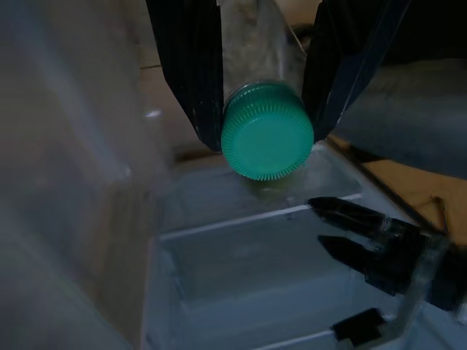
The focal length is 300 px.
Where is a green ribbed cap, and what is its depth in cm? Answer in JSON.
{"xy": [267, 140], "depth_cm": 8.8}
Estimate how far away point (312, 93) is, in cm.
8.9
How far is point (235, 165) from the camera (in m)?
0.10
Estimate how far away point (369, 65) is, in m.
0.07
